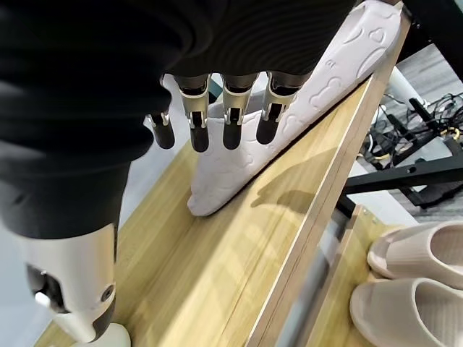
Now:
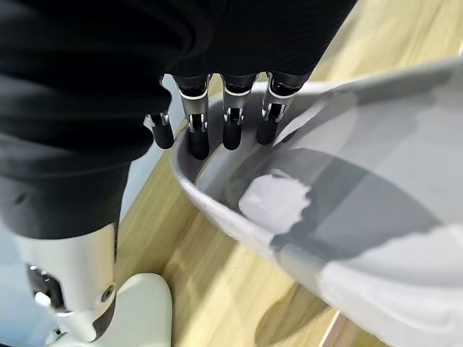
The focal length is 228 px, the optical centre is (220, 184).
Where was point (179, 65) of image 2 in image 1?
on the gripper
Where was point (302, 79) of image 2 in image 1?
on the gripper
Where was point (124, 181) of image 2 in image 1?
on the gripper
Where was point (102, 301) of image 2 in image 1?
on the gripper
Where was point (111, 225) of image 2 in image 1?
on the gripper
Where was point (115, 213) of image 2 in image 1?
on the gripper
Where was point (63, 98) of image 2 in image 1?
on the gripper
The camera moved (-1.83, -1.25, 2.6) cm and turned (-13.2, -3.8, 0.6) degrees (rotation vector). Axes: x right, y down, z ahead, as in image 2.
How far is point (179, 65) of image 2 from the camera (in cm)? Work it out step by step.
In image 1: it moves with the camera, so can't triangulate
Depth by eye: about 7.6 cm
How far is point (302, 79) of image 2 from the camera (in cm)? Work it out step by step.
In image 1: it moves with the camera, so can't triangulate
Depth by eye: about 9.7 cm
